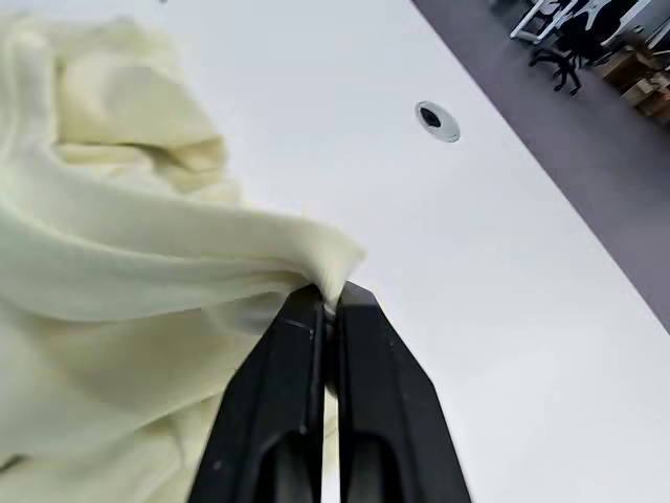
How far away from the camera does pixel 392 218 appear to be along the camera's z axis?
268 millimetres

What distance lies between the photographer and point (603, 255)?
1.137 feet

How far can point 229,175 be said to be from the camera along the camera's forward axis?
0.214 meters

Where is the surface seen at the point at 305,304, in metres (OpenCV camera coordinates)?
(-0.007, 0.009, 0.077)

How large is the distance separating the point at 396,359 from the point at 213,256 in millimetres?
61

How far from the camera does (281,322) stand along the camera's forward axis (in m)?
0.071

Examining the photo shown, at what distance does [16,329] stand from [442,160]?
0.342 metres

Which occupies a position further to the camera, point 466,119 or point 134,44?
point 466,119

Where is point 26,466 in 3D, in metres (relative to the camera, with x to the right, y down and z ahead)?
(-0.122, 0.079, 0.123)

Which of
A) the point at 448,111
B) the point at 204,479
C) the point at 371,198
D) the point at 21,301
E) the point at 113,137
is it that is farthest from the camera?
the point at 448,111

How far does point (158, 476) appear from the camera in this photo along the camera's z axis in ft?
0.431

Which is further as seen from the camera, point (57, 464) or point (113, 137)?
point (113, 137)

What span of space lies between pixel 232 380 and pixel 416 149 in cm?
31.5

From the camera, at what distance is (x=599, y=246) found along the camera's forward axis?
1.150ft

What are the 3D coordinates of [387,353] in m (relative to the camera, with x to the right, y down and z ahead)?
(0.011, 0.018, 0.065)

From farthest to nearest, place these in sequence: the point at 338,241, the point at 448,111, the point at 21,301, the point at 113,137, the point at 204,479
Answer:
the point at 448,111 → the point at 113,137 → the point at 21,301 → the point at 338,241 → the point at 204,479

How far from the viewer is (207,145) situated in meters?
0.204

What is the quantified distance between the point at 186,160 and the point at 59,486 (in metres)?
0.170

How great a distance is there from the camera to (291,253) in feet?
0.283

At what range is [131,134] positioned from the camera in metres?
0.178

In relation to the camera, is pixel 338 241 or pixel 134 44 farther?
pixel 134 44

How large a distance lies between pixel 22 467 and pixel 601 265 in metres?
0.466

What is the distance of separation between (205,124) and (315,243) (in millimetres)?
165
